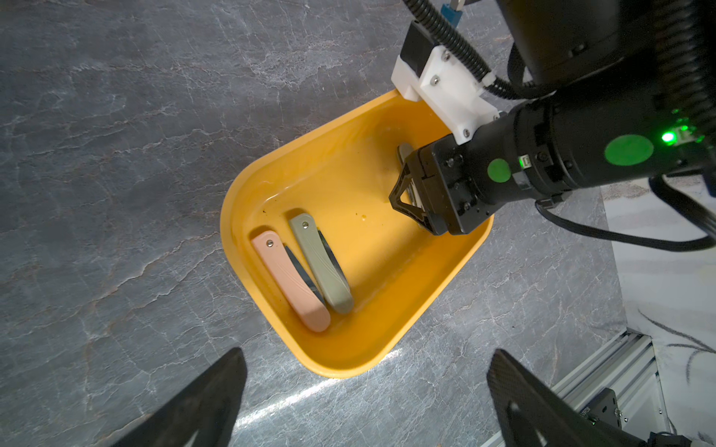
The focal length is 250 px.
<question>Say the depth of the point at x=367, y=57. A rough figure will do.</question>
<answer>roughly 12 inches</answer>
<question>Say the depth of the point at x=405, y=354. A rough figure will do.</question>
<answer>roughly 11 inches</answer>
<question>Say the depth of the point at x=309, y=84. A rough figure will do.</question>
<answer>roughly 10 inches</answer>
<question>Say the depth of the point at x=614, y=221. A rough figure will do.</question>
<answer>roughly 22 inches</answer>
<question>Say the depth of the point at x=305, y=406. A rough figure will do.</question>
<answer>roughly 9 inches</answer>
